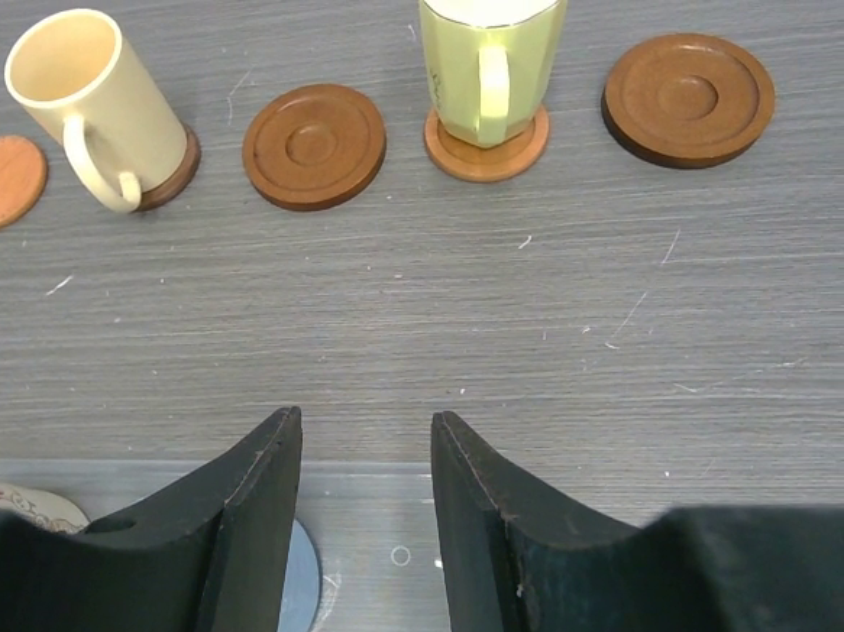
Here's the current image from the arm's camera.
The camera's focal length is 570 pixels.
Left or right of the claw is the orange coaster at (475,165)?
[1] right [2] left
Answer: [1] right
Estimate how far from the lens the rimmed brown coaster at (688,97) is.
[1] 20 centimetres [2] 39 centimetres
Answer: [2] 39 centimetres
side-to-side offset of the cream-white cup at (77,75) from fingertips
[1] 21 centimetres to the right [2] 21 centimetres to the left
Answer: [2] 21 centimetres to the left
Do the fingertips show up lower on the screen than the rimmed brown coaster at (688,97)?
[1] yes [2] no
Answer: [1] yes
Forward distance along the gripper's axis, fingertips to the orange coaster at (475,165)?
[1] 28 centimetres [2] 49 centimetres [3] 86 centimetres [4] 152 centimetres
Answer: [1] 28 centimetres
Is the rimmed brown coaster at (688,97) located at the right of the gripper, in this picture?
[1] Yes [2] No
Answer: [1] Yes
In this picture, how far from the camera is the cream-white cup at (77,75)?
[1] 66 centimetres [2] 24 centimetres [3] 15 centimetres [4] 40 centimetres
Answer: [4] 40 centimetres
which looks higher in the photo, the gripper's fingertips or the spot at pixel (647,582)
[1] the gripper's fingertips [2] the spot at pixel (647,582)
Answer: [1] the gripper's fingertips
